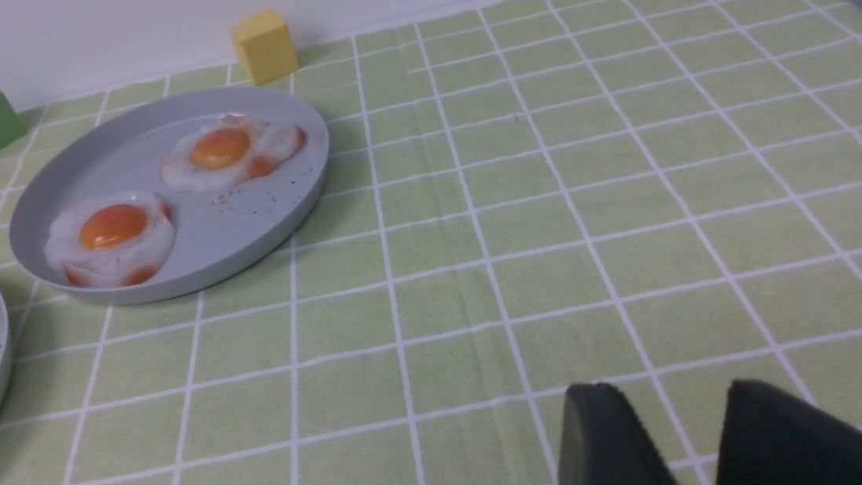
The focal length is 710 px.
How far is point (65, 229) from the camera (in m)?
0.408
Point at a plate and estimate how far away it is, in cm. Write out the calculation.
Position in the image: (229, 231)
Edges: (20, 263), (327, 130)
Size in the image = √((327 - 20)² + (263 - 130)²) = 335 px
Actual size ≈ 18.3 cm
Distance = focal length × actual size / size in the image = 710 × 18.3 / 335 = 38.8 cm
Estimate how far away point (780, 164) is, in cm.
35.1
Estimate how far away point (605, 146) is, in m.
0.386
